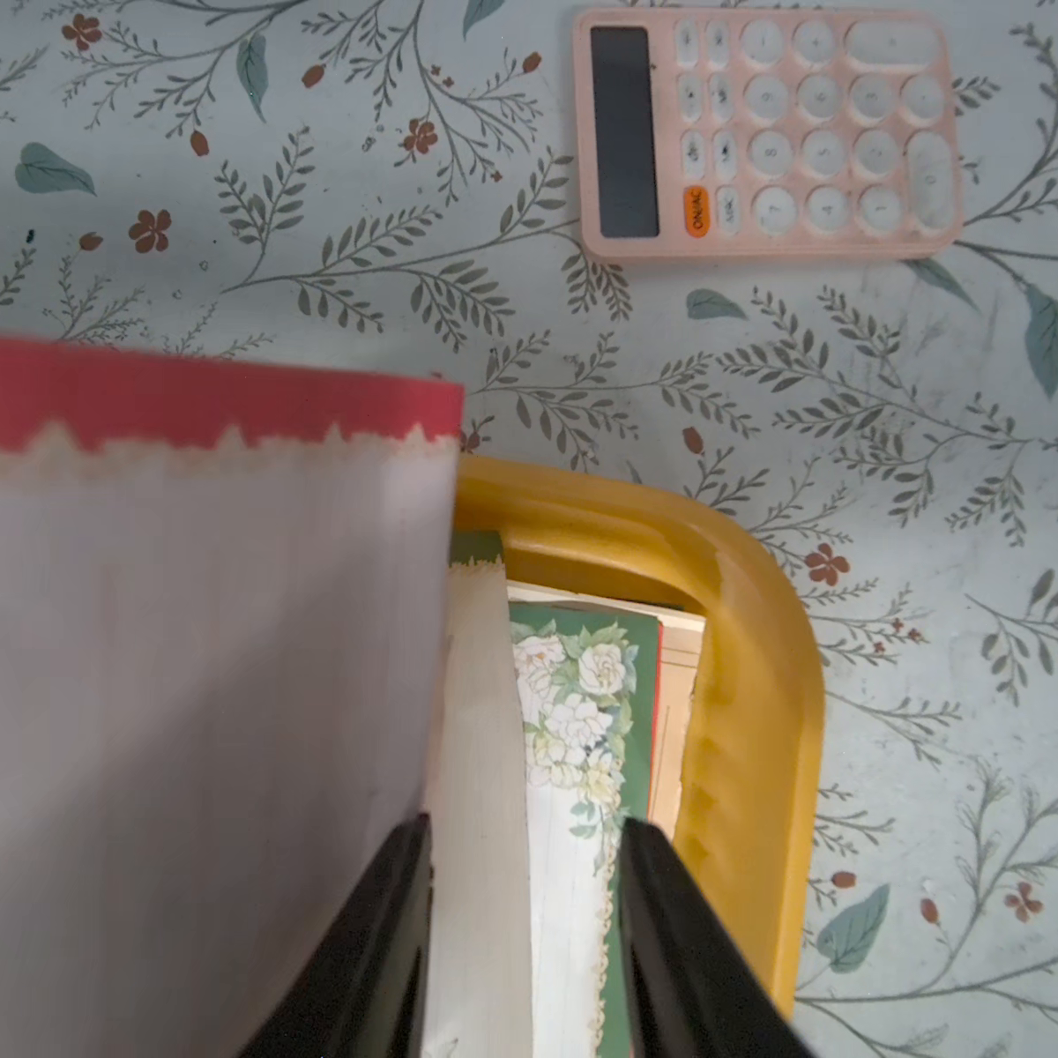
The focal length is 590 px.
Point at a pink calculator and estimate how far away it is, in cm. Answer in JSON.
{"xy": [766, 137], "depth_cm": 21.4}
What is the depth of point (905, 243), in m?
0.216
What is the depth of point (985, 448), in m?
0.222
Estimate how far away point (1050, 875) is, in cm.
21.3
